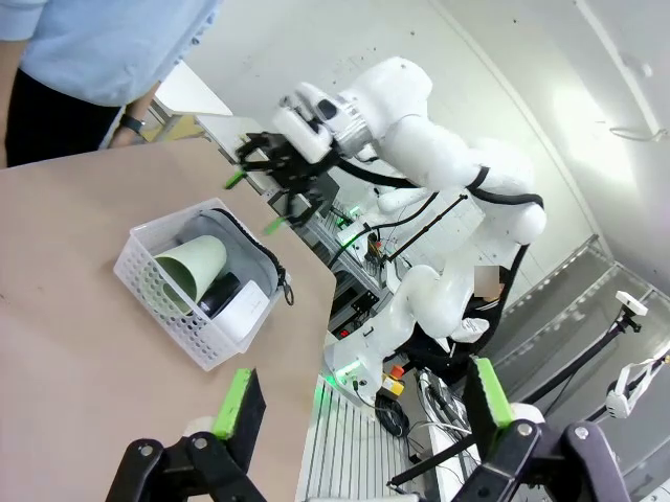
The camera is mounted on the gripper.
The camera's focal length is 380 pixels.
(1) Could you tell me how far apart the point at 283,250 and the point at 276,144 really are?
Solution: Approximately 49.6 cm.
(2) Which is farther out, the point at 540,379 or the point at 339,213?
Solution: The point at 540,379.
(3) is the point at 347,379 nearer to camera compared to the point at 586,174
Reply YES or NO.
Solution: YES.
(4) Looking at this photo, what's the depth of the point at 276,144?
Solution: Approximately 50.9 cm.
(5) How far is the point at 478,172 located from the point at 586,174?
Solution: Approximately 293.6 cm.
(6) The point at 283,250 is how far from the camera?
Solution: Approximately 98.2 cm.
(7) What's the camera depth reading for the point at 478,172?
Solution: Approximately 54.5 cm.
